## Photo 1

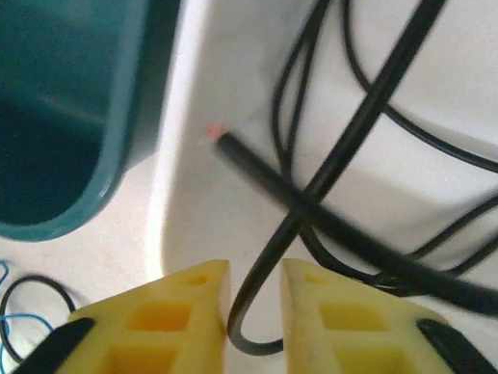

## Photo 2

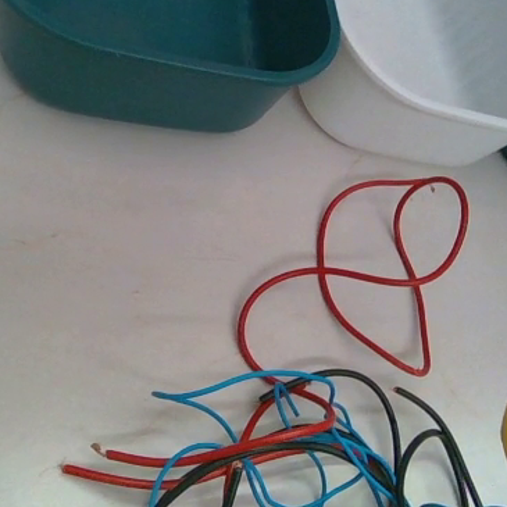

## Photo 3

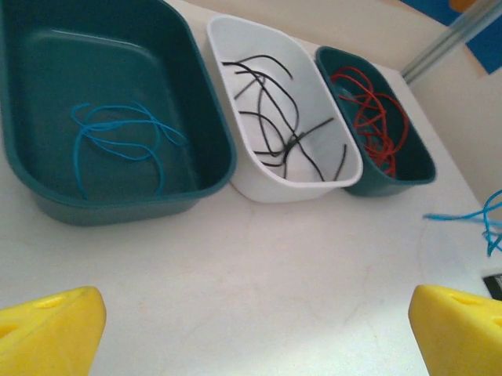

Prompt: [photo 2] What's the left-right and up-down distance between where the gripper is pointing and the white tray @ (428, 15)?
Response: 157 millimeters right and 25 millimeters up.

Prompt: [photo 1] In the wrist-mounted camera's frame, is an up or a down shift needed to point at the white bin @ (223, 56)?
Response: Up, as the camera sees it.

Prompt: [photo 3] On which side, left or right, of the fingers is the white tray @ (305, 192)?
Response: Hmm, right.

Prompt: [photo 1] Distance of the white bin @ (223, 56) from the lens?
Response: The depth is 95 millimeters.

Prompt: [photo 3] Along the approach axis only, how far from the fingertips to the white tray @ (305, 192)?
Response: That'd be 222 millimeters.

